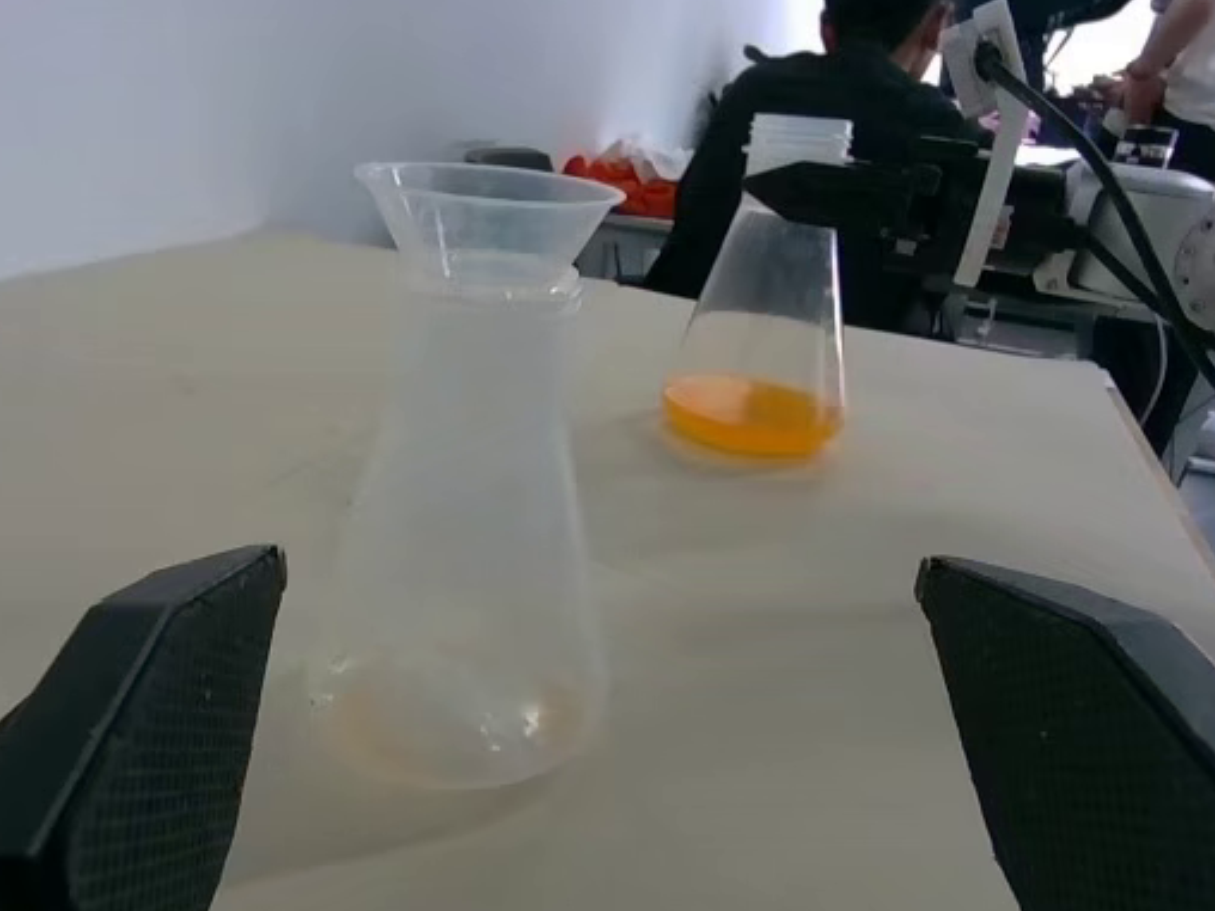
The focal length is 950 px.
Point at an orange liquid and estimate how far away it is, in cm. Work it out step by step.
Pixel: (737, 414)
Opposite edges: (664, 399), (832, 436)
Apparent size = √((832 − 664)² + (436 − 399)²) = 172 px
Physical size ≈ 8.0 cm
Distance from the camera = focal length × physical size ÷ apparent size = 950 × 8.0 ÷ 172 = 44.2 cm
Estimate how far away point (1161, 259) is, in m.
0.357
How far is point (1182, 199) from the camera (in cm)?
34.8
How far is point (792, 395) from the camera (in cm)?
42.2
